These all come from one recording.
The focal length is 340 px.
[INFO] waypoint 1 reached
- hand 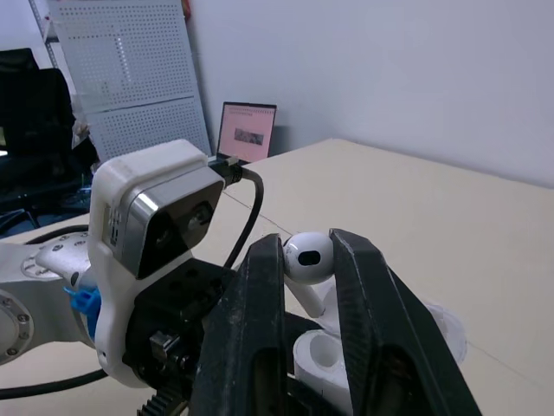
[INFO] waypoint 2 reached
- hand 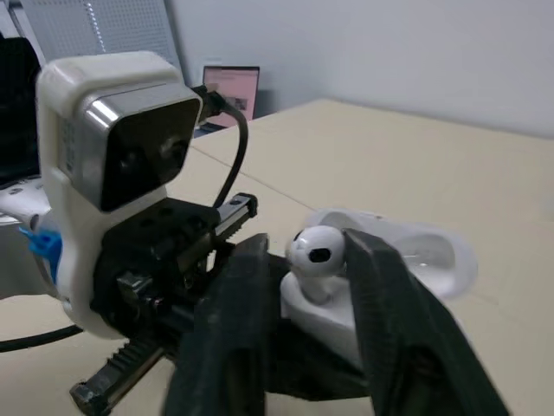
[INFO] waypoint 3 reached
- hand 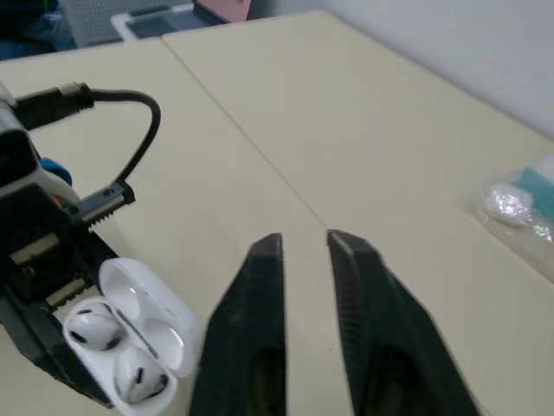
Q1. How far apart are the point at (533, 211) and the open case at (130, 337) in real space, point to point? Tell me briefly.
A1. It comes to 427 millimeters.

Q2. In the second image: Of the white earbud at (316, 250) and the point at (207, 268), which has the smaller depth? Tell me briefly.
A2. It's the white earbud at (316, 250).

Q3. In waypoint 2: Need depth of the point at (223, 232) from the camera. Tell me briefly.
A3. I'd estimate 147 millimeters.

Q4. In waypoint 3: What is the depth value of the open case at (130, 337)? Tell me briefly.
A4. It's 129 millimeters away.

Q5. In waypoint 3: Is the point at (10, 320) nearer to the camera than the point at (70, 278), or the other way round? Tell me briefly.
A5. The point at (10, 320), it seems.

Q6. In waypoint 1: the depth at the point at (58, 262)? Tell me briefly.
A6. That's 193 millimeters.

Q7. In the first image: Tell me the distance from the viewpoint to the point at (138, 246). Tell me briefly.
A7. Depth: 123 millimeters.

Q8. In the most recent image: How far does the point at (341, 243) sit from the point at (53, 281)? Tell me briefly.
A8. Close to 144 millimeters.

